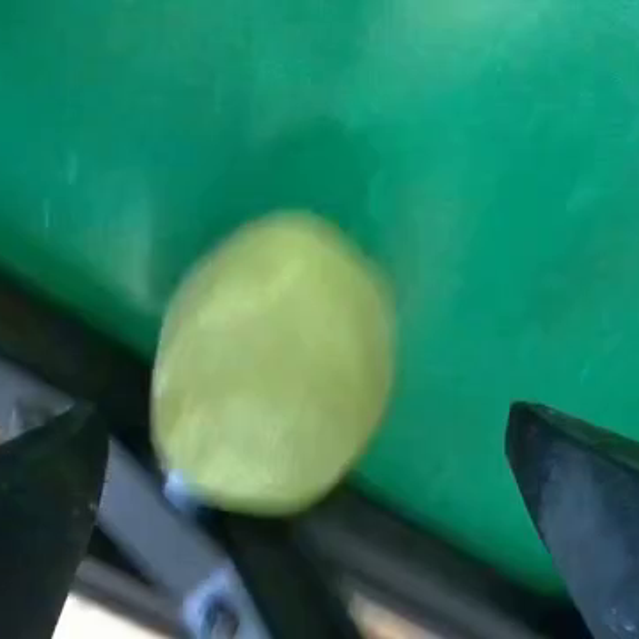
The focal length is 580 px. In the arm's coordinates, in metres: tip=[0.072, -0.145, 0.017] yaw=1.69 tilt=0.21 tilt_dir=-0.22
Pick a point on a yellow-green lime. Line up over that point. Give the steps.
Yellow-green lime: pixel (272, 362)
Where the gripper would land: (311, 425)
Offset right in the picture ≈ -0.007 m
Offset up in the picture ≈ 0.017 m
Picture right, in the arm's axes = (cos(yaw), sin(yaw)) = (cos(1.69), sin(1.69)) = (-0.119, 0.993)
Picture up, in the arm's axes = (-sin(yaw), cos(yaw)) = (-0.993, -0.119)
Move = offset right × picture right + offset up × picture up = -0.007 × (-0.119, 0.993) + 0.017 × (-0.993, -0.119) = (-0.016, -0.009) m
Target = tip + move = (0.072, -0.145) + (-0.016, -0.009) = (0.056, -0.154) m
Length of the move = √((-0.016)² + (-0.009)²) = 0.018 m
Lined up before moving (within 0.02 m)? 0.018 < 0.02, so yes
